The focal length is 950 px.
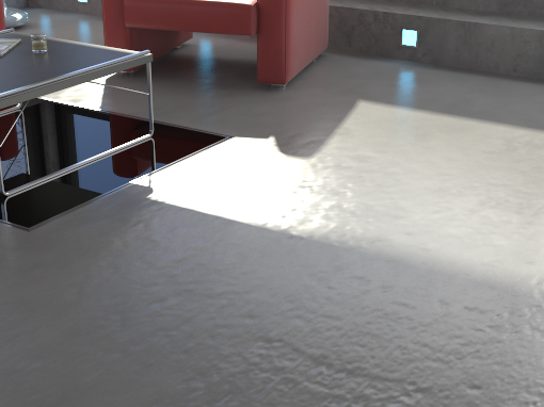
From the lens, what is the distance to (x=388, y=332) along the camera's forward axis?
2956mm

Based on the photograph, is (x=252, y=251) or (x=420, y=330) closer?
(x=420, y=330)

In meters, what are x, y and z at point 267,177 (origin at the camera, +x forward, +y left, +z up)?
(4.24, 0.02, 0.12)

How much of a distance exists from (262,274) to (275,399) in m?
0.78

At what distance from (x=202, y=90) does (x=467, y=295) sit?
111 inches

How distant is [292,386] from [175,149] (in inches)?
84.6

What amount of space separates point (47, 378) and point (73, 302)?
1.54ft

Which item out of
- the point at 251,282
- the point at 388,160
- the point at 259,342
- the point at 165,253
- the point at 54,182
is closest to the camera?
the point at 259,342

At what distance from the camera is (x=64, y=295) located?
3.18 metres

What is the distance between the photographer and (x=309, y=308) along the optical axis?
3.10 m

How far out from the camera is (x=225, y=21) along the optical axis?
5443 millimetres

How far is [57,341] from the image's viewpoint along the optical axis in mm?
2893

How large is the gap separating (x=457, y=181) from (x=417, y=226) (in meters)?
0.56

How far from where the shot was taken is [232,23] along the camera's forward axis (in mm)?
5439

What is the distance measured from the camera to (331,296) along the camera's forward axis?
125 inches

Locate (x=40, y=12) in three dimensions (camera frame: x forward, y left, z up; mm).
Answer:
(7801, 1899, 1564)

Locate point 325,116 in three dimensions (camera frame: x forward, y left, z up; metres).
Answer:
(5.12, -0.29, 0.47)

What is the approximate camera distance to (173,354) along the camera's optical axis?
111 inches

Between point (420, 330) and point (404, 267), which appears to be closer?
point (420, 330)

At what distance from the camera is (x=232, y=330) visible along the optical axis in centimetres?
296

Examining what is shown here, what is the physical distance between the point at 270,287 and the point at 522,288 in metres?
0.87

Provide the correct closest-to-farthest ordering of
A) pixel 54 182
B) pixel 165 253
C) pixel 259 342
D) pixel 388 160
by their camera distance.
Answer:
pixel 259 342
pixel 165 253
pixel 54 182
pixel 388 160
